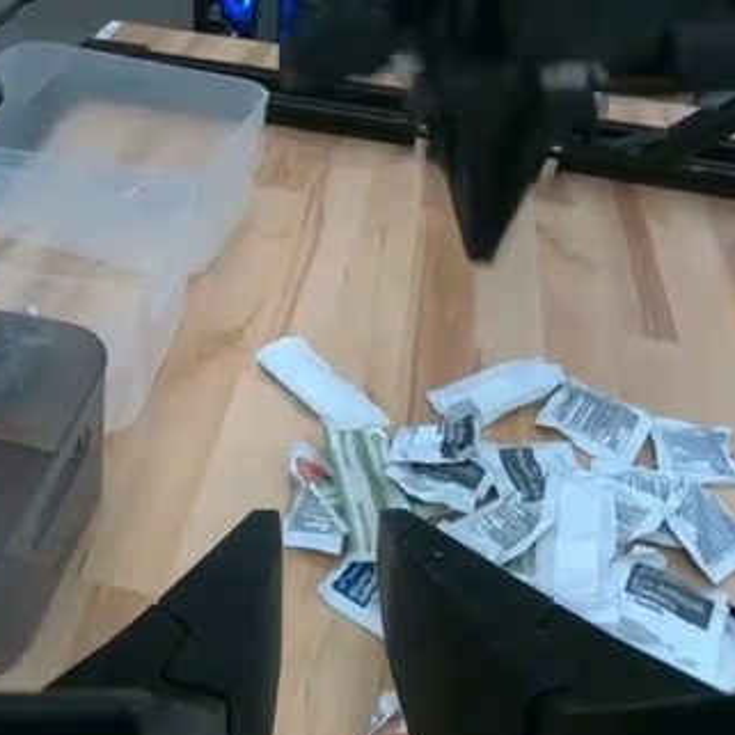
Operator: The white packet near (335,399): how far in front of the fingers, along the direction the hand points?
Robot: About 30.2 centimeters
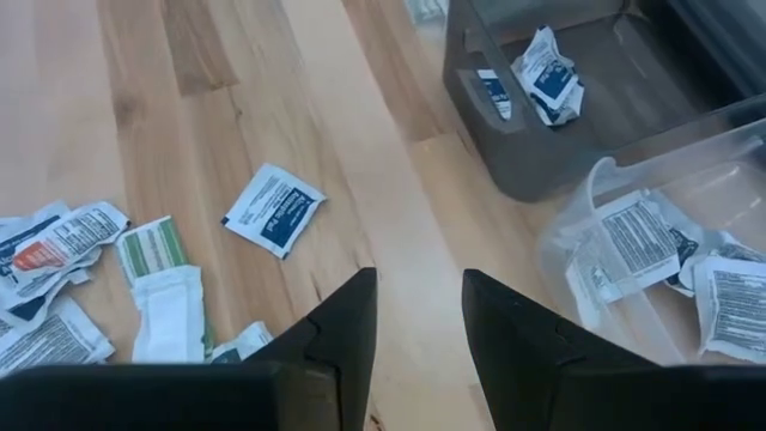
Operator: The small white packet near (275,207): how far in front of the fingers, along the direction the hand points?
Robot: About 12.7 centimeters
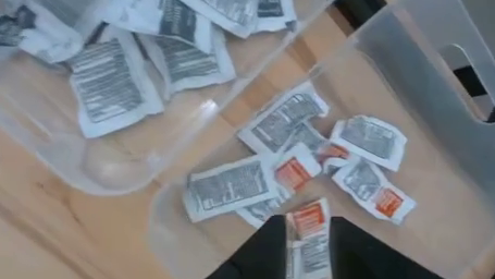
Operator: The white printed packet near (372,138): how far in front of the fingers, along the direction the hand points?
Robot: About 14.6 centimeters
